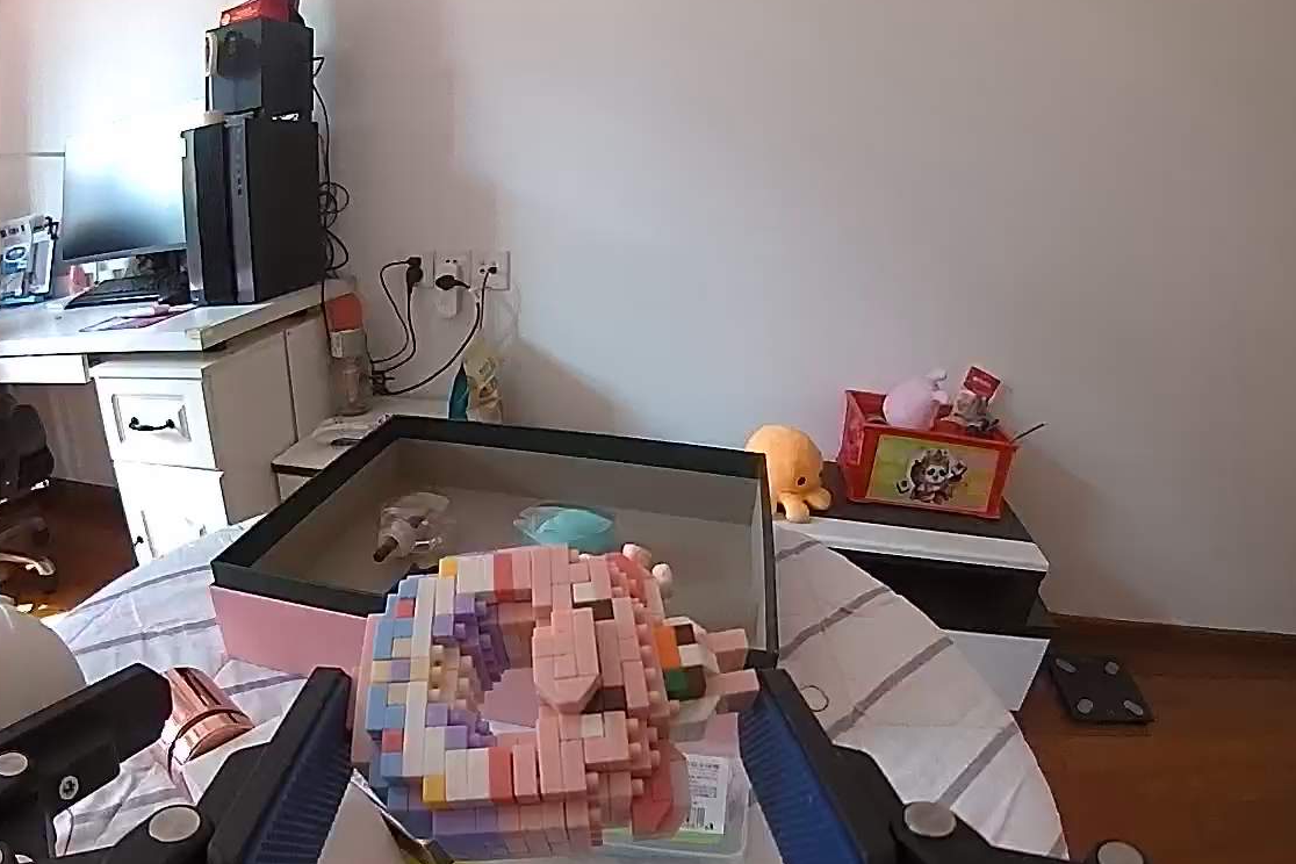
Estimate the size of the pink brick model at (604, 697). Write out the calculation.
Actual span ≈ 6.4 cm
Endpoints: (353, 709), (756, 691)
Apparent span = √((756 - 353)² + (709 - 691)²) = 403 px
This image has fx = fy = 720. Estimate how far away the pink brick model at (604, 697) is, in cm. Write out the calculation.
Depth = focal length × actual span / apparent span = 720 × 6.4 / 403 = 11.4 cm
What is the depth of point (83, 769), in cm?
10.5
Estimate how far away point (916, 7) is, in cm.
104.1
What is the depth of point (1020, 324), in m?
1.246
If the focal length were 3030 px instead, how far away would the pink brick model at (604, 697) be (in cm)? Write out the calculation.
Depth = focal length × actual span / apparent span = 3030 × 6.4 / 403 = 48.1 cm
